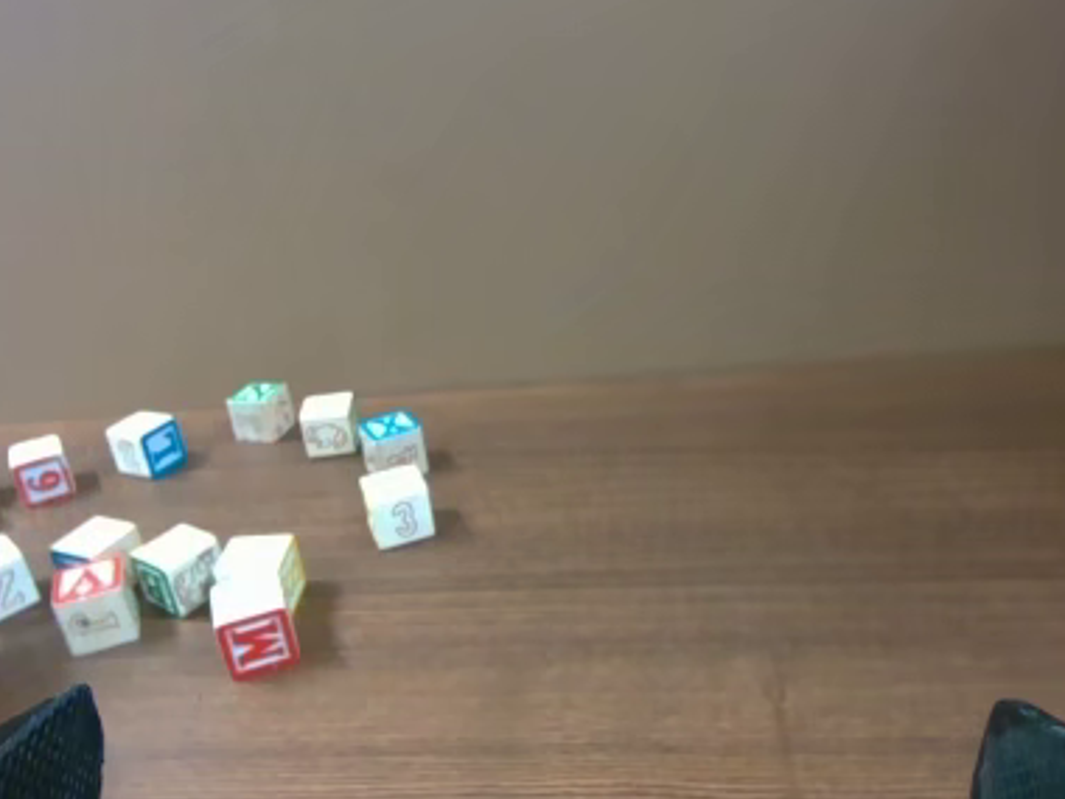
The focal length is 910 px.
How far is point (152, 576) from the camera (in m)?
0.424
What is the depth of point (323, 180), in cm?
58.2
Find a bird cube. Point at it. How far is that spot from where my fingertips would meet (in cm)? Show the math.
Where the fingertips would meet: pixel (535, 744), depth ≈ 9.5 cm
Bird cube: pixel (93, 606), depth ≈ 40.3 cm
Ahead = object depth - fingertip depth = 40.3 - 9.5 = 30.8 cm
Right of the fingertips ≈ -19.7 cm
Down from the fingertips ≈ 5.3 cm
Total distance = √(ahead² + right² + down²) = √(30.8² + (-19.7)² + 5.3²) = 36.9 cm
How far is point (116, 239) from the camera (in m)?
0.605
